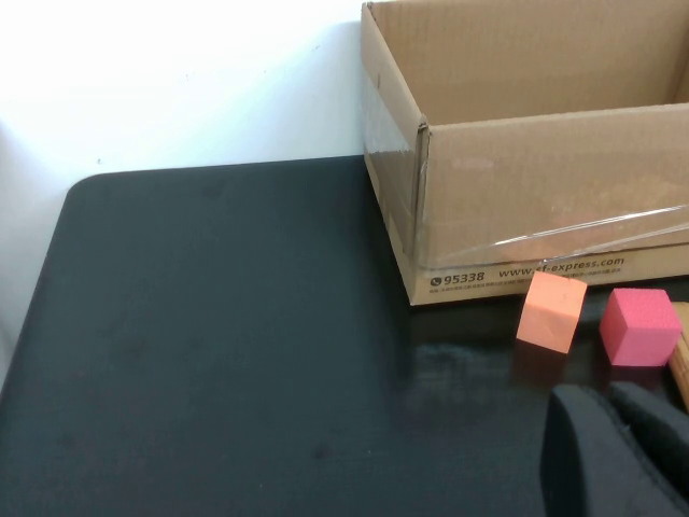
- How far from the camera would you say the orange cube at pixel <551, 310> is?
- 426mm.
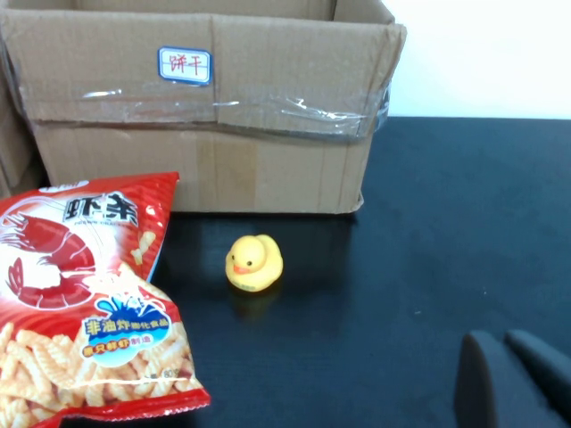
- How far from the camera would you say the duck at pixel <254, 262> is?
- 422mm.
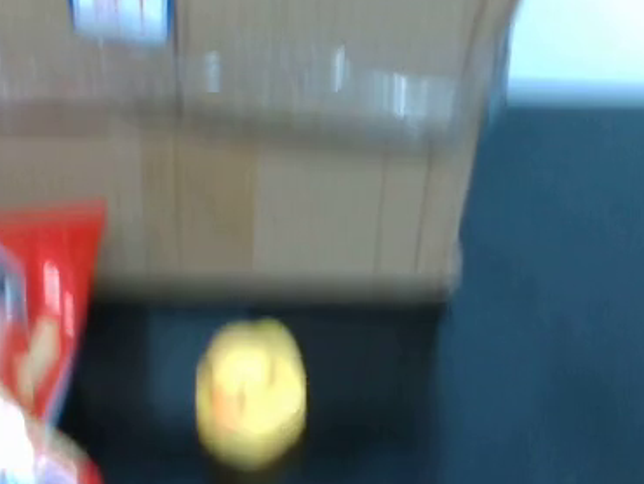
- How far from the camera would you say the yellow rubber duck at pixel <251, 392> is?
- 428mm.
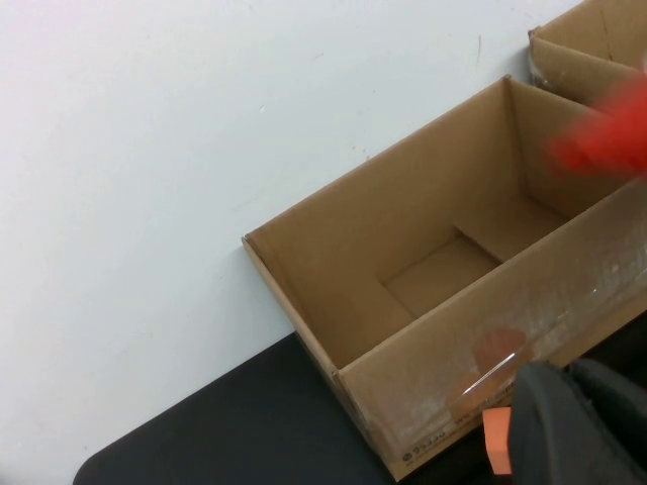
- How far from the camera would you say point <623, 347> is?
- 525mm.
